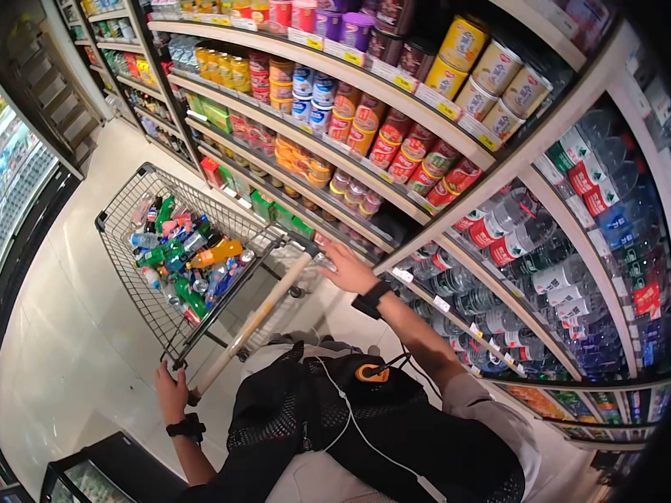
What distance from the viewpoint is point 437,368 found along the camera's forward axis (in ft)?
1.337

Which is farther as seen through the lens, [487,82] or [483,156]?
[483,156]

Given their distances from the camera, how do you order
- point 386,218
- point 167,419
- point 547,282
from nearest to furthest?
point 167,419 → point 547,282 → point 386,218

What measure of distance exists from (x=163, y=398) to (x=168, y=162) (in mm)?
1765

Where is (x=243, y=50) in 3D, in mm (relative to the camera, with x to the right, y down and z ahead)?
(-243, -574, 529)

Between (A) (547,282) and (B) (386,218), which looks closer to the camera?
(A) (547,282)

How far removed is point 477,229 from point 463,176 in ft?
0.589

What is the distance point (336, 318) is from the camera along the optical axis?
147.1 cm

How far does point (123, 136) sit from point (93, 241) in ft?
3.129

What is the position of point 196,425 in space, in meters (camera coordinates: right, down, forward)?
(-0.278, 0.372, 0.390)

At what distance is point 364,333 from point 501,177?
4.073 feet

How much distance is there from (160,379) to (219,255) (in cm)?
61.9

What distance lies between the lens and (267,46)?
0.455 metres

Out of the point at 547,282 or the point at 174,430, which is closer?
the point at 174,430

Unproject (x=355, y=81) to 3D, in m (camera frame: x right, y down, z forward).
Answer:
(0.050, -0.345, 0.443)

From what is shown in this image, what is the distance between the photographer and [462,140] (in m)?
0.415

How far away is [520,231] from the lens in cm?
55.8

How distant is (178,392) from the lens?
396mm

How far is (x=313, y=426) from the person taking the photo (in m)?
0.239

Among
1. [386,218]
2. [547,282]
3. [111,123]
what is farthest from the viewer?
[111,123]

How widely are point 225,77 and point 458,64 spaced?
2.312 ft

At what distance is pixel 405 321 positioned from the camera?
460mm

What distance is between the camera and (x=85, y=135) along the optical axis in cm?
131.7
